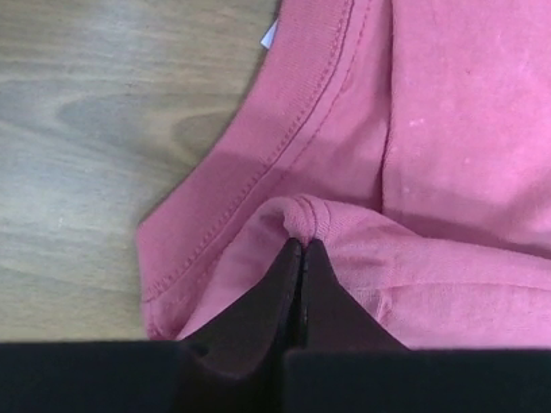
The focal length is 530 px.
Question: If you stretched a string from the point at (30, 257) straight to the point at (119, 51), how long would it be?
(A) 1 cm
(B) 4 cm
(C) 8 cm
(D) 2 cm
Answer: (C)

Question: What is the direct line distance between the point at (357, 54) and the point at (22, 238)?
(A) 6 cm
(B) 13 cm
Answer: (B)

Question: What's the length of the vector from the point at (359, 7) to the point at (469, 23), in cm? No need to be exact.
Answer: 4 cm.

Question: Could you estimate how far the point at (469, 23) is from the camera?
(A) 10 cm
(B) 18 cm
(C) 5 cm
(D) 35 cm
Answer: (B)

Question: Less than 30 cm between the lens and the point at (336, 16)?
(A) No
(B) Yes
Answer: (B)

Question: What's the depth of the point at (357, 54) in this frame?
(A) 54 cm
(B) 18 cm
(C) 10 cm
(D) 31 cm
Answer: (B)

